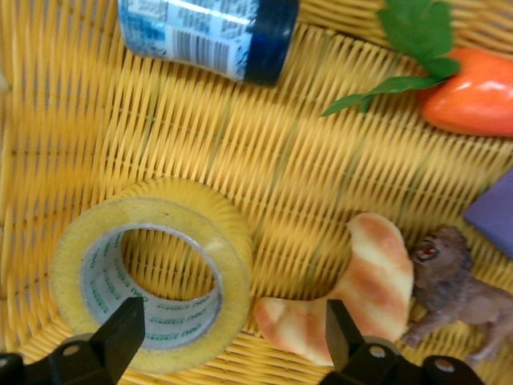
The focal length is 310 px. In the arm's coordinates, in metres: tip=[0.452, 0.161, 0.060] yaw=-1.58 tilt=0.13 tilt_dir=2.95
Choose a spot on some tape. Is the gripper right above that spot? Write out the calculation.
Tape: at (187, 332)
Going straight down, the gripper lands at: (239, 296)
Gap right in the image ≈ -0.035 m
Gap up in the image ≈ -0.032 m
Image right, in the arm's axes = (cos(yaw), sin(yaw)) = (cos(-1.58), sin(-1.58)) = (-0.009, -1.000)
Image up, in the arm's axes = (-sin(yaw), cos(yaw)) = (1.000, -0.009)
Move = gap right × image right + gap up × image up = -0.035 × (-0.009, -1.000) + (-0.032) × (1.000, -0.009) = (-0.032, 0.035) m
Target = tip + move = (0.452, 0.161) + (-0.032, 0.035) = (0.420, 0.196) m
Distance to move = √((-0.032)² + 0.035²) = 0.047 m
Lined up (within 0.02 m)? 0.047 ≥ 0.02, so no
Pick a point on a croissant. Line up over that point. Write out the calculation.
Croissant: at (374, 285)
Going straight down, the gripper lands at: (239, 296)
Gap right in the image ≈ 0.082 m
Gap up in the image ≈ -0.004 m
Image right, in the arm's axes = (cos(yaw), sin(yaw)) = (cos(-1.58), sin(-1.58)) = (-0.009, -1.000)
Image up, in the arm's axes = (-sin(yaw), cos(yaw)) = (1.000, -0.009)
Move = gap right × image right + gap up × image up = 0.082 × (-0.009, -1.000) + (-0.004) × (1.000, -0.009) = (-0.005, -0.082) m
Target = tip + move = (0.452, 0.161) + (-0.005, -0.082) = (0.447, 0.079) m
Distance to move = √((-0.005)² + (-0.082)²) = 0.082 m
Lined up already (within 0.02 m)? 0.082 ≥ 0.02, so no
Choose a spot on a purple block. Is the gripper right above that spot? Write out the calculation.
Purple block: at (490, 214)
Going straight down, the gripper lands at: (239, 296)
Gap right in the image ≈ 0.153 m
Gap up in the image ≈ 0.038 m
Image right, in the arm's axes = (cos(yaw), sin(yaw)) = (cos(-1.58), sin(-1.58)) = (-0.009, -1.000)
Image up, in the arm's axes = (-sin(yaw), cos(yaw)) = (1.000, -0.009)
Move = gap right × image right + gap up × image up = 0.153 × (-0.009, -1.000) + 0.038 × (1.000, -0.009) = (0.037, -0.153) m
Target = tip + move = (0.452, 0.161) + (0.037, -0.153) = (0.489, 0.008) m
Distance to move = √(0.037² + (-0.153)²) = 0.157 m
Lined up (within 0.02 m)? 0.157 ≥ 0.02, so no
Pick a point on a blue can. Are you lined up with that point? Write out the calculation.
Blue can: at (237, 39)
Going straight down, the gripper lands at: (239, 296)
Gap right in the image ≈ 0.003 m
Gap up in the image ≈ 0.131 m
Image right, in the arm's axes = (cos(yaw), sin(yaw)) = (cos(-1.58), sin(-1.58)) = (-0.009, -1.000)
Image up, in the arm's axes = (-sin(yaw), cos(yaw)) = (1.000, -0.009)
Move = gap right × image right + gap up × image up = 0.003 × (-0.009, -1.000) + 0.131 × (1.000, -0.009) = (0.131, -0.004) m
Target = tip + move = (0.452, 0.161) + (0.131, -0.004) = (0.583, 0.157) m
Distance to move = √(0.131² + (-0.004)²) = 0.131 m
Lined up (within 0.02 m)? 0.131 ≥ 0.02, so no
